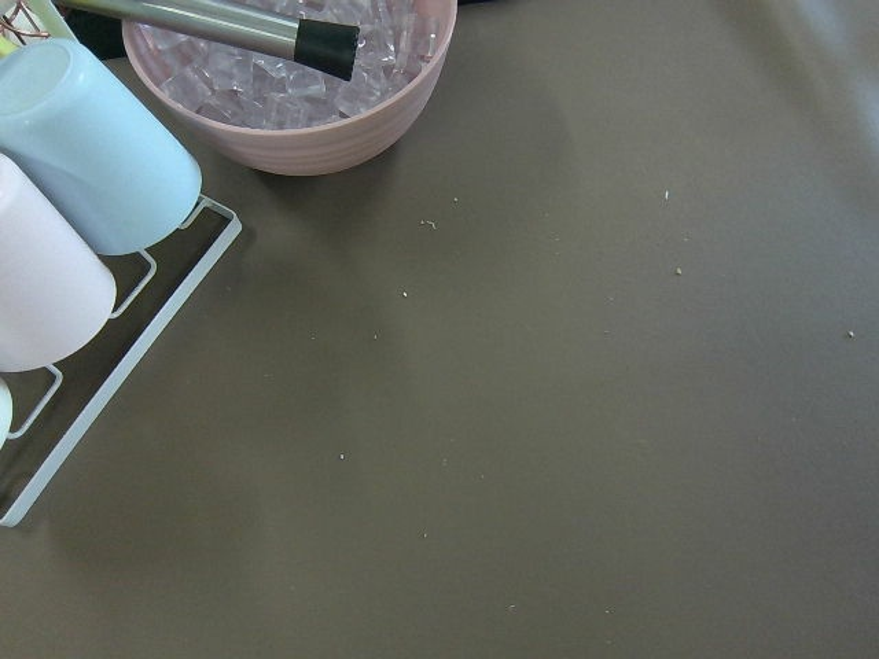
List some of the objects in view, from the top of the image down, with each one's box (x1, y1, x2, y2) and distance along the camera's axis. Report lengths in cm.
1. pink bowl: [122, 0, 457, 176]; 37.1 cm
2. silver metal tube: [58, 0, 358, 80]; 38.2 cm
3. light blue cup: [0, 38, 202, 255]; 29.3 cm
4. white cup: [0, 154, 115, 372]; 28.8 cm
5. white metal rack: [0, 195, 242, 527]; 37.3 cm
6. white cup: [0, 379, 12, 448]; 29.8 cm

